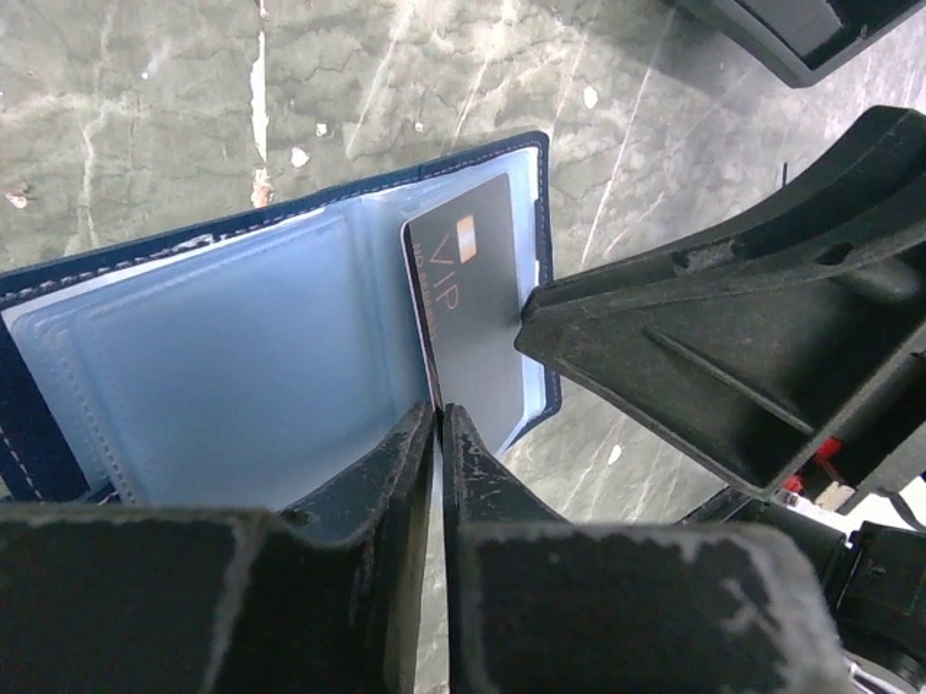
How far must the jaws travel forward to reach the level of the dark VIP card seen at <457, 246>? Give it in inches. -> around 1.5 inches
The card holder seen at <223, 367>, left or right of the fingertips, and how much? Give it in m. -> left: 0.053 metres
